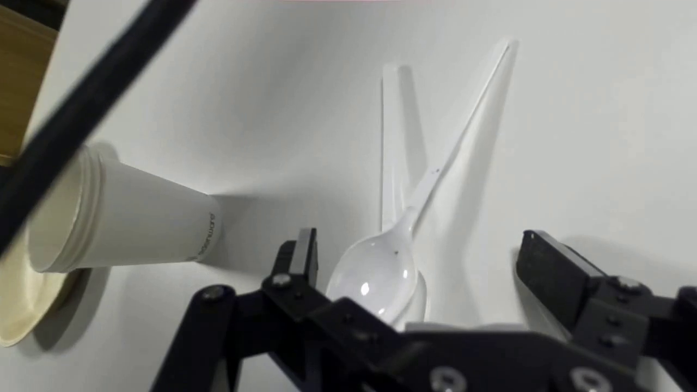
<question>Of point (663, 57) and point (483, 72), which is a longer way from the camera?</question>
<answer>Point (483, 72) is farther.</answer>
